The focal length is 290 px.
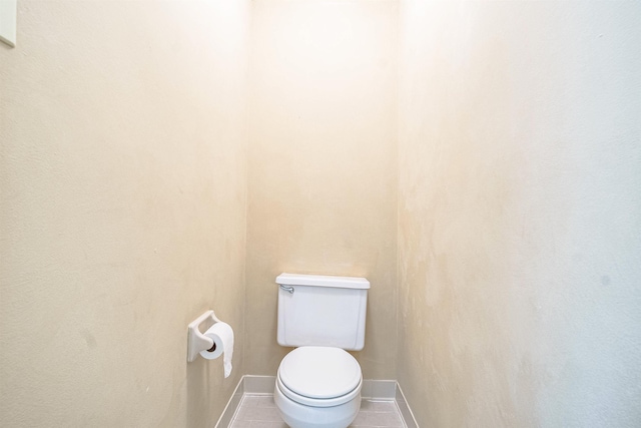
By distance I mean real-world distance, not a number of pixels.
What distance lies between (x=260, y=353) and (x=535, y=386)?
152 centimetres

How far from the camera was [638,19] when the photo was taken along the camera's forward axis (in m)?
0.45

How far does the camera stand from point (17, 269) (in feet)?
1.58

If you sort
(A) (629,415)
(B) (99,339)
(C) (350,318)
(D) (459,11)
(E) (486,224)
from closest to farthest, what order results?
(A) (629,415) < (B) (99,339) < (E) (486,224) < (D) (459,11) < (C) (350,318)

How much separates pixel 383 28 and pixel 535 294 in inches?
71.2

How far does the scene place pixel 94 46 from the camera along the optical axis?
636 millimetres

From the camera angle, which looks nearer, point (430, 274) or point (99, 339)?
point (99, 339)

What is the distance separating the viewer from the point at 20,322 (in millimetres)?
487

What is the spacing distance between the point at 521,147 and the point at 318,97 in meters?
1.35

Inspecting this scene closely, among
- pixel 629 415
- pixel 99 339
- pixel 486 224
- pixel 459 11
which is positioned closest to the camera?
pixel 629 415

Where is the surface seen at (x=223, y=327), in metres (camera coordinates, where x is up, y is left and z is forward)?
(-0.46, 0.39, 1.16)

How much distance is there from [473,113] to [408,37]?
1.00m

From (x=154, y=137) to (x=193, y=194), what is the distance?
0.28 m

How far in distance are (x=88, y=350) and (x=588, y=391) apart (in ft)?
3.26

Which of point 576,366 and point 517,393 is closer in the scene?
point 576,366

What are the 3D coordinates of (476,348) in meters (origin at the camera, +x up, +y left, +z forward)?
(-0.41, -0.47, 0.87)

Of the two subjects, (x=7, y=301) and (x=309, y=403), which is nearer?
(x=7, y=301)

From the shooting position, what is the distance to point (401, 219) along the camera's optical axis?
1.72 m

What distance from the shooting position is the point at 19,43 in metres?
0.48

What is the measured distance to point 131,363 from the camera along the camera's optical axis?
761mm

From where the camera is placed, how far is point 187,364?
3.45 feet

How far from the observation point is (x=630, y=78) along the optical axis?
1.50 ft

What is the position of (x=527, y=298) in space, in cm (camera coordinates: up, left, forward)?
(-19, -48, 66)
